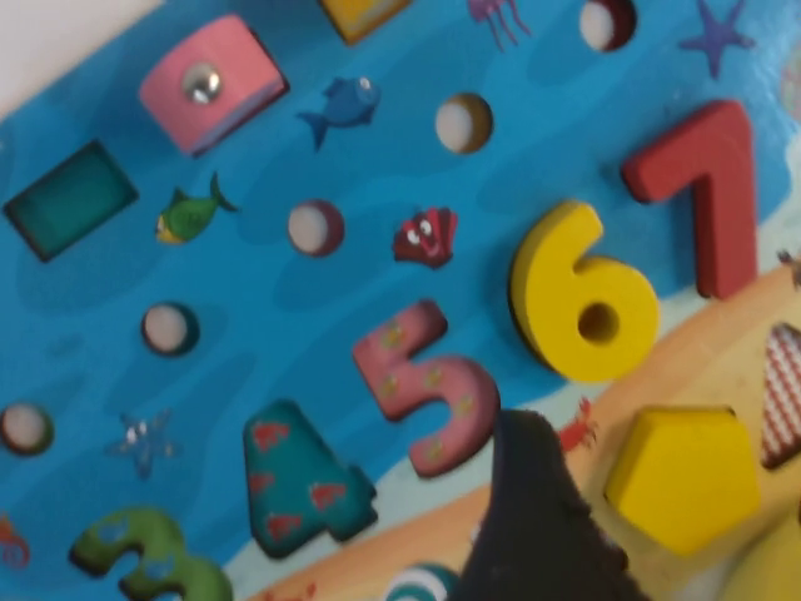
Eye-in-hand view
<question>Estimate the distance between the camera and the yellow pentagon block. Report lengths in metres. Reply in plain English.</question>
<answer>The distance from the camera to the yellow pentagon block is 0.178m.</answer>
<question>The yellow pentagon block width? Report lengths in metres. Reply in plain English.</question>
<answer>For the yellow pentagon block, the width is 0.034m.</answer>
